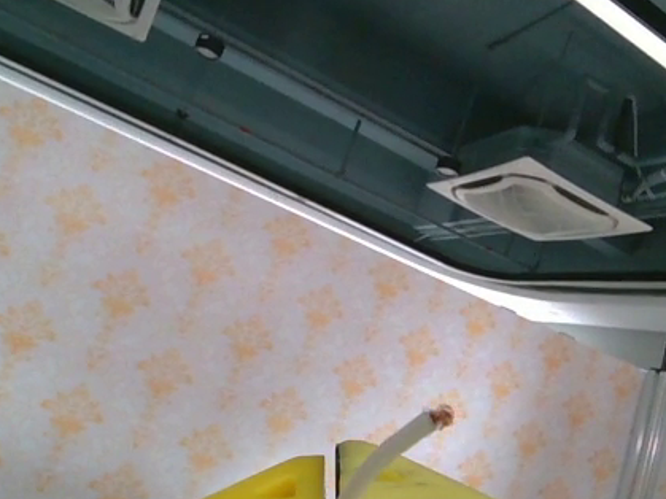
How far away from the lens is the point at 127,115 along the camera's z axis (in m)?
3.642

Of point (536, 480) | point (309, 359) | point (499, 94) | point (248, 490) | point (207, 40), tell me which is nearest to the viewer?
point (248, 490)

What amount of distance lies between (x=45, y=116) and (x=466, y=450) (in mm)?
631

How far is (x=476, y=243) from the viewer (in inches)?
195.36

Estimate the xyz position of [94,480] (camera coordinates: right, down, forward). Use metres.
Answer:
(-0.237, 0.230, 0.618)

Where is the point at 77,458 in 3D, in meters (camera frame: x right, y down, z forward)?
(-0.252, 0.206, 0.613)

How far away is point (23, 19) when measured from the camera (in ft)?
11.252

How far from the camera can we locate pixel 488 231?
4.669 metres

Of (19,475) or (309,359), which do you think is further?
(309,359)

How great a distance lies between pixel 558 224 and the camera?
3627mm

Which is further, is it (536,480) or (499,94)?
(499,94)

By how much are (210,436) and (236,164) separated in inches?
127.86

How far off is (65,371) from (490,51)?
3.213 metres

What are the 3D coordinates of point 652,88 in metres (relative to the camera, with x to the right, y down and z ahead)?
(1.674, -0.846, 3.248)

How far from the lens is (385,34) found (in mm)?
3470

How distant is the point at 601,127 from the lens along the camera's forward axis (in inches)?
128.21

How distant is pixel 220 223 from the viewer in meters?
0.679

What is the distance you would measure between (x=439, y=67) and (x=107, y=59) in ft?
6.284

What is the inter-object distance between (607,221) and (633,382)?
9.052ft

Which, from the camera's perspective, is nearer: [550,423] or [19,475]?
[19,475]

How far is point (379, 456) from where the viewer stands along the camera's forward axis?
7.4cm

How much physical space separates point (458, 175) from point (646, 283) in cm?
135.8

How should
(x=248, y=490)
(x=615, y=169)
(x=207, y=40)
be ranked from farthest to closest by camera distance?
1. (x=615, y=169)
2. (x=207, y=40)
3. (x=248, y=490)
